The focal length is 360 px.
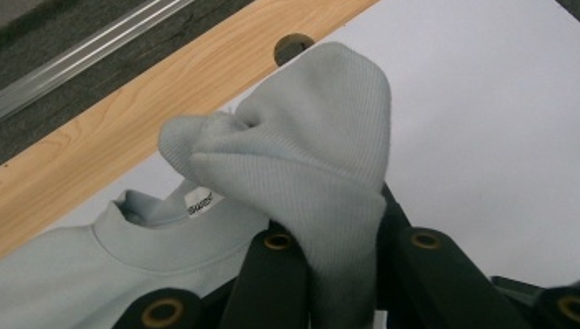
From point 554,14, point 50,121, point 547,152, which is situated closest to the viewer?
point 547,152

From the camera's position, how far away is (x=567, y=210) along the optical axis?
0.322 meters

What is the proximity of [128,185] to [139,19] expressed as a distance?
0.987 metres

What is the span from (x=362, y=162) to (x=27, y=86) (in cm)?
132.4

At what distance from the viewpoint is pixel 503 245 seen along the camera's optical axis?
31.6cm

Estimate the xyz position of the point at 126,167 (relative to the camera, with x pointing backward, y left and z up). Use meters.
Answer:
(-0.368, 0.168, -0.003)

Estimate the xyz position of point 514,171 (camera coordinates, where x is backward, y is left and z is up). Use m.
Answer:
(-0.333, -0.211, -0.006)

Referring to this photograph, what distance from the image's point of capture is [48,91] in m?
1.090

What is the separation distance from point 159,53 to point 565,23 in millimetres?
1042

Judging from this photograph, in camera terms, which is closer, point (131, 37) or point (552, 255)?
point (552, 255)

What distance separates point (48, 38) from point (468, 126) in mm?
1272

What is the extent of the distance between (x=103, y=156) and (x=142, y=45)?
0.875 m

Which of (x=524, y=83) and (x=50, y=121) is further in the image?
(x=50, y=121)

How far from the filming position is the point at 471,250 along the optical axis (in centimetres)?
31.6

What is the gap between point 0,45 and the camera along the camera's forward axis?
3.705 feet

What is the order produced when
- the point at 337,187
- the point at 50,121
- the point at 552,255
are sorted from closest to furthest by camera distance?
the point at 337,187 < the point at 552,255 < the point at 50,121

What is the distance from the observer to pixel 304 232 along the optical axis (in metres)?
0.076

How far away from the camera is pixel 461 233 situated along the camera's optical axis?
1.051 feet

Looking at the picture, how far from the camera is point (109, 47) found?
1.121 meters

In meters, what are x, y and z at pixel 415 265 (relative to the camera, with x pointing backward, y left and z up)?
(-0.066, -0.023, -0.019)

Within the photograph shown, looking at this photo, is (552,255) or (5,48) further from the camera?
(5,48)

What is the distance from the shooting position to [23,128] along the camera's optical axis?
106.6 cm

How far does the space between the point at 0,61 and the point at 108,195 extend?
3.667ft
